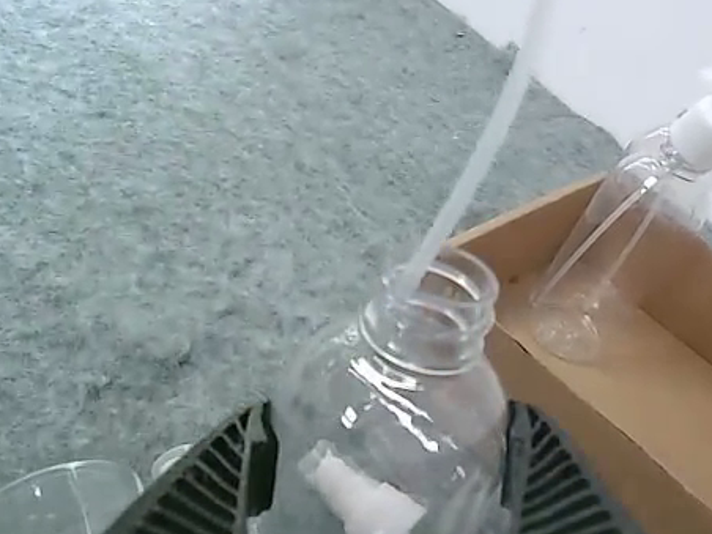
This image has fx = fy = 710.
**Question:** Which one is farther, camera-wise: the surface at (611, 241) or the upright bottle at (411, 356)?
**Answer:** The surface at (611, 241).

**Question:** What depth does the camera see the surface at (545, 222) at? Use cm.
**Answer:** 32.1 centimeters.

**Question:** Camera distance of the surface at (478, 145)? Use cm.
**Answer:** 43.5 centimeters.

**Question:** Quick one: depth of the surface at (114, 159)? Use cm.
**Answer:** 32.1 centimeters.

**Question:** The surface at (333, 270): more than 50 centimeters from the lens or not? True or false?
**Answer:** False.

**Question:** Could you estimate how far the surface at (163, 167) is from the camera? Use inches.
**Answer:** 12.9 inches.

